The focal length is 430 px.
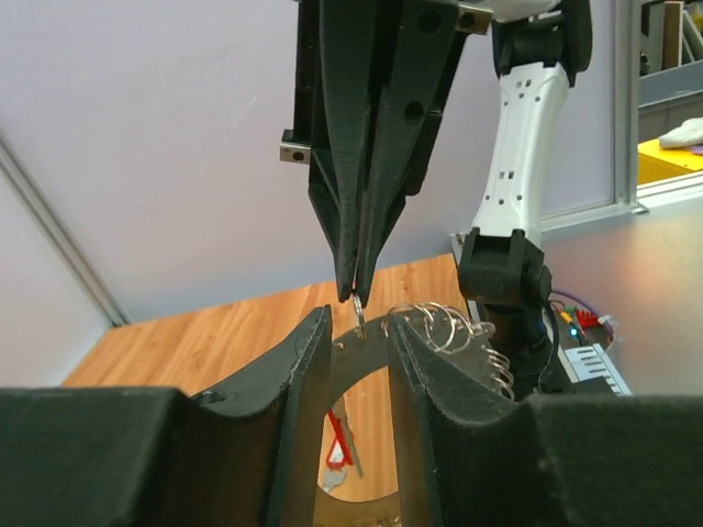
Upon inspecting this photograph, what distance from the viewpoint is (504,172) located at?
0.452 metres

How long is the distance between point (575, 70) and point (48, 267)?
913mm

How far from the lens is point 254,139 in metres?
0.723

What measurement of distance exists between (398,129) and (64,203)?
2.794ft

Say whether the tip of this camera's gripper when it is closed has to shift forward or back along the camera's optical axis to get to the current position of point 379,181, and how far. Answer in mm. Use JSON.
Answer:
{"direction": "forward", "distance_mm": 23}

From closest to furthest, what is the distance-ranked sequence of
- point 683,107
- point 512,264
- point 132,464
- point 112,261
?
point 132,464 → point 512,264 → point 112,261 → point 683,107

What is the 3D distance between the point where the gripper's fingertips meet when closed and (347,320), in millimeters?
519

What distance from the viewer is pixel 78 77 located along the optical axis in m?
0.687

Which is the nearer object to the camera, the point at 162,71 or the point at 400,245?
the point at 162,71

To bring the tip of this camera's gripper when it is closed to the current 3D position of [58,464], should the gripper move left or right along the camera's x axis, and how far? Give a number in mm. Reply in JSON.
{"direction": "left", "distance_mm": 21}

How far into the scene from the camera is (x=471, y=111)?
685 millimetres

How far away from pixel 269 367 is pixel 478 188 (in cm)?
71.4

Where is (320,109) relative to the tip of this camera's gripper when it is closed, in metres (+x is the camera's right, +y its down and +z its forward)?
(-0.017, -0.091, 0.047)

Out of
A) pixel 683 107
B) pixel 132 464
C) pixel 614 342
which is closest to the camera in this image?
pixel 132 464

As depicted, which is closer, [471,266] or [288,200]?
[471,266]

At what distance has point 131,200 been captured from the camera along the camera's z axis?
79.0cm

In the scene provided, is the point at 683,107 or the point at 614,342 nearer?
the point at 614,342

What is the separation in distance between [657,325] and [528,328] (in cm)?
15.5

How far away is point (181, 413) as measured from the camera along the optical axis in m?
0.038

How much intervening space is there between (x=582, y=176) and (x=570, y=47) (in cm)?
33.1

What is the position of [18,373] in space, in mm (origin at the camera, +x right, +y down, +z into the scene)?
(-563, 176, 701)

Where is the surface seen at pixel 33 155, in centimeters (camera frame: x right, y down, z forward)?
(-58.0, -20.0, 75.6)

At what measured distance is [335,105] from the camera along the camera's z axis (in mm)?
167

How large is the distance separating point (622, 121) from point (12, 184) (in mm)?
1041

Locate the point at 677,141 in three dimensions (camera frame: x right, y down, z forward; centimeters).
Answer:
(80.8, -32.0, 107.3)

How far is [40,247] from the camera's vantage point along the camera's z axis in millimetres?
792

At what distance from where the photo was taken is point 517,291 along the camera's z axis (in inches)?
16.46
